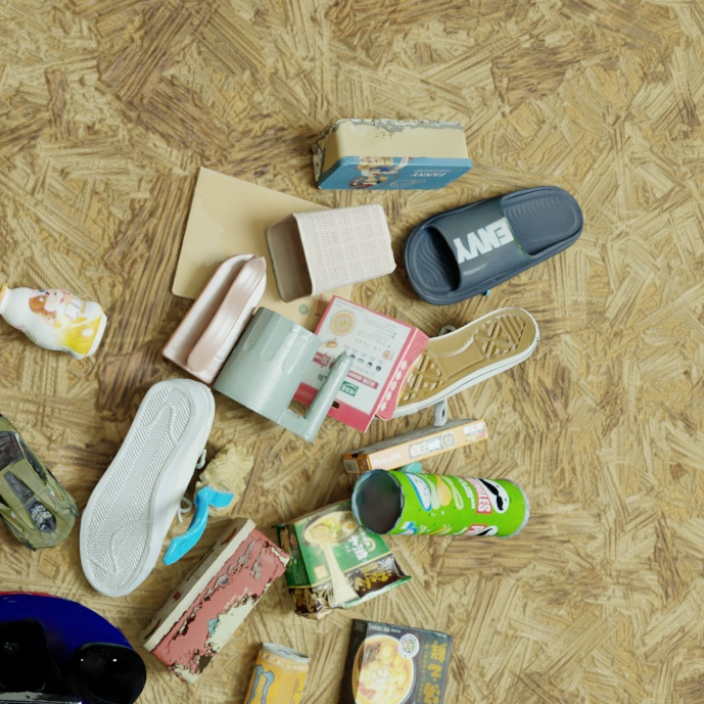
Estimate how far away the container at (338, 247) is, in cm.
103.7
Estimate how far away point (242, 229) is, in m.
1.06
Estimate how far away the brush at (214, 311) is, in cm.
100.1
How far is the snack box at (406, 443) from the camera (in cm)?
107.8
